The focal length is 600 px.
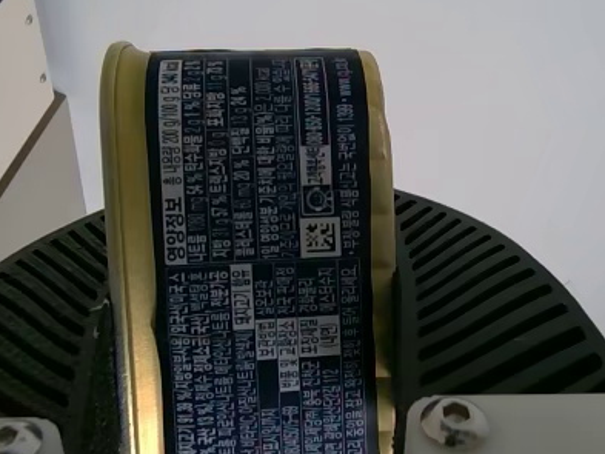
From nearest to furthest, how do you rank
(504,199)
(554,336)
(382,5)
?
(554,336) → (382,5) → (504,199)

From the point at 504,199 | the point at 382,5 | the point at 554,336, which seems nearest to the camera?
the point at 554,336

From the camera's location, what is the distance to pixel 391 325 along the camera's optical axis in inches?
4.15

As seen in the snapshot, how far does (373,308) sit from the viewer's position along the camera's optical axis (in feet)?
0.345

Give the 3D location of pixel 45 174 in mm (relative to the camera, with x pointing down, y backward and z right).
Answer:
(-88, -1009, -430)

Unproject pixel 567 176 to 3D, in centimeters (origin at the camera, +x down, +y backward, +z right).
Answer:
(-7.1, -82.3, 36.9)

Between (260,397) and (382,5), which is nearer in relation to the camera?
(260,397)

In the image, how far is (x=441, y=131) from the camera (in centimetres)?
80.2

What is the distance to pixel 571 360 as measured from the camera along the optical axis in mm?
84

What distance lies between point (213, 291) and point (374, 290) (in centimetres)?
2.8

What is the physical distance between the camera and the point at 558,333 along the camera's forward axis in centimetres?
8.8

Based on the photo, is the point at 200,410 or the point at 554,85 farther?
the point at 554,85

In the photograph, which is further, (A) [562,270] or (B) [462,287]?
(A) [562,270]

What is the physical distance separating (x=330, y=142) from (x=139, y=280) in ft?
0.130

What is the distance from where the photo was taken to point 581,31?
2.184 feet

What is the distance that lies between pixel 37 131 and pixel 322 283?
95.3cm

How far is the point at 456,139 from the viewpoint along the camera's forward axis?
0.806 meters

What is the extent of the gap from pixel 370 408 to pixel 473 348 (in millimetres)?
28

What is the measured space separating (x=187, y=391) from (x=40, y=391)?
28mm

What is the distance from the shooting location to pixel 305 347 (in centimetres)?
10.5

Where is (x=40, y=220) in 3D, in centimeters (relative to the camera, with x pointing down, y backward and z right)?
(-1.2, -106.2, -45.8)

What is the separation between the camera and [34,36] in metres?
0.814
